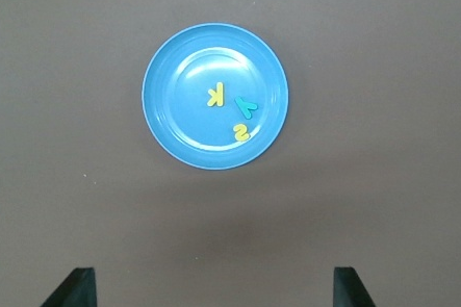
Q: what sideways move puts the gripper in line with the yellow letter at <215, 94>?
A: 2.6 centimeters to the left
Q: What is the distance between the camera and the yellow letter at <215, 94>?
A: 55.8 centimeters
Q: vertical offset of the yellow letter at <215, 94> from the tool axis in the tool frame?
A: 6.9 centimeters up
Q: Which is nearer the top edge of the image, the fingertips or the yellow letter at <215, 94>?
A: the yellow letter at <215, 94>
